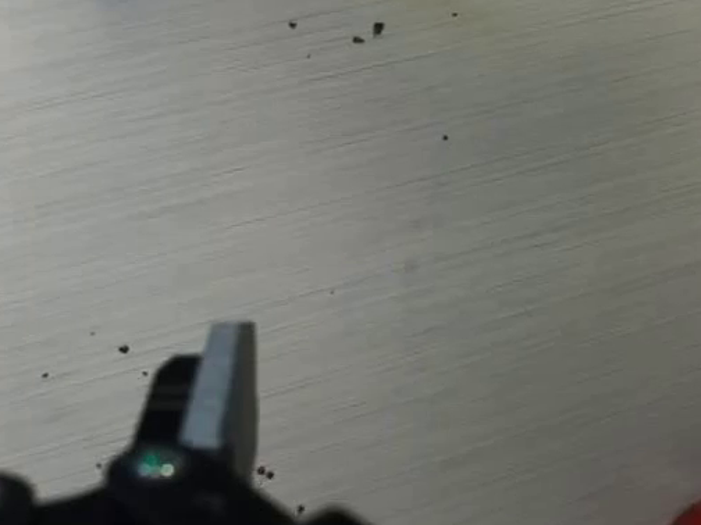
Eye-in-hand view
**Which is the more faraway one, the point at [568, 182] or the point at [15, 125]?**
The point at [568, 182]

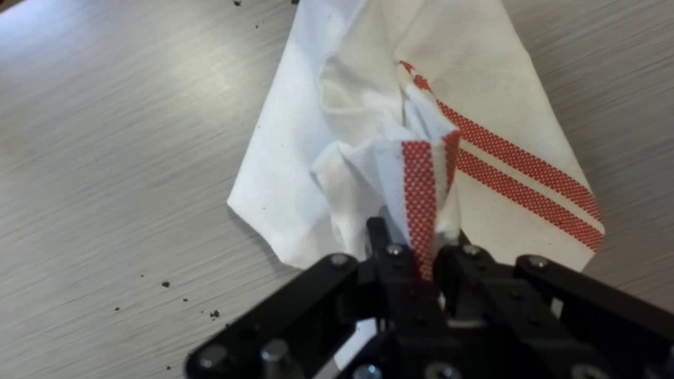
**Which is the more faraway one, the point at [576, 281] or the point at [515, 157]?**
The point at [515, 157]

